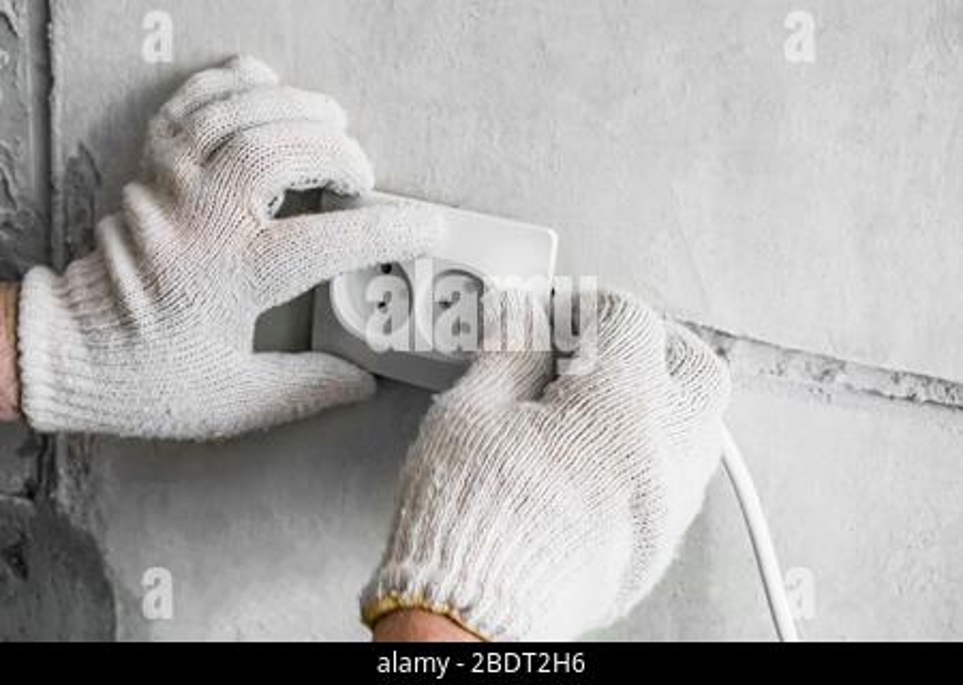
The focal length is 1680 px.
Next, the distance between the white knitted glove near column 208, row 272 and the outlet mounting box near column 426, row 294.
Roughly 9.6 cm in a straight line.
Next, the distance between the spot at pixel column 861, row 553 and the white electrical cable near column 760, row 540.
Roughly 5.4 cm in a straight line.
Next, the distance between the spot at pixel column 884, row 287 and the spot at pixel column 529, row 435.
Roughly 16.6 cm in a straight line.
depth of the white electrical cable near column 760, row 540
72.0 cm or so.
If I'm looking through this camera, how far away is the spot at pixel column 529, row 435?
It's 66.7 cm away.
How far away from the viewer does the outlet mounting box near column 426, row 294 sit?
74.9 cm from the camera.
